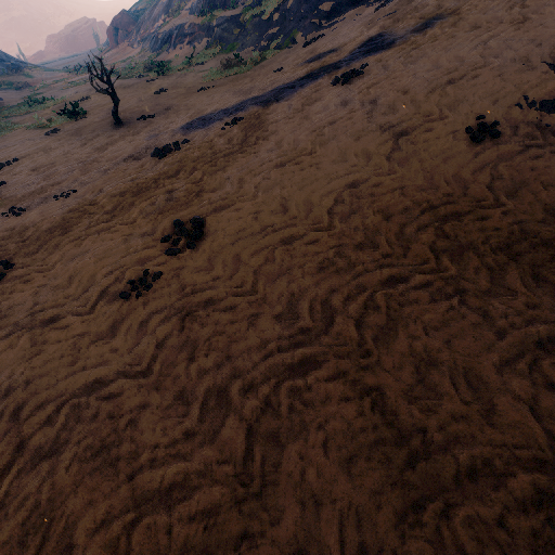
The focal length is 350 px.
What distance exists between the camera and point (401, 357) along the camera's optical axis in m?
2.94

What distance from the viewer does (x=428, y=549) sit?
1.88m

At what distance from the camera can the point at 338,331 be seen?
10.6 ft

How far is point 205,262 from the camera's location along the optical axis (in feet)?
14.5

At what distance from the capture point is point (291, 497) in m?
2.18

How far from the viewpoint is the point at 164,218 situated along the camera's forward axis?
5.39 metres

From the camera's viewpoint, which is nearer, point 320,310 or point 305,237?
point 320,310

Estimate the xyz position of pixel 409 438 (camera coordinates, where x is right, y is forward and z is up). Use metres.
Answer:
(0.90, 2.40, -1.12)

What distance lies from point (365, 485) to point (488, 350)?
60.0 inches

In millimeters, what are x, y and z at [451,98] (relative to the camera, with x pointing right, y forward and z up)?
(2721, 5943, 2809)

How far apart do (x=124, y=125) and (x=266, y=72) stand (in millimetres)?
5075

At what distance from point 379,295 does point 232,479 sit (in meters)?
2.18

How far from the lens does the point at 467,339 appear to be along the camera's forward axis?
9.86 ft

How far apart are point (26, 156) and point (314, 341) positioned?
1139 centimetres

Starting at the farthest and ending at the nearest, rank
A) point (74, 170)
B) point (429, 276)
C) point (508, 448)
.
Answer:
point (74, 170), point (429, 276), point (508, 448)

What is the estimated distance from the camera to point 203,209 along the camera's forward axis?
5.36 metres

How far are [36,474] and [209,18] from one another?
26.4 metres

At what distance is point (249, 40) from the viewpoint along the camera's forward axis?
707 inches

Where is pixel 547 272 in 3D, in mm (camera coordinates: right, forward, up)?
(2539, 3501, 28)

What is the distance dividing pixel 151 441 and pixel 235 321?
1386mm

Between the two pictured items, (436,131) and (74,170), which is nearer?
(436,131)

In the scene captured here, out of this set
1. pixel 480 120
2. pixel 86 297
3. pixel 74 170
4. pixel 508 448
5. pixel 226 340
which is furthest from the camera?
pixel 74 170
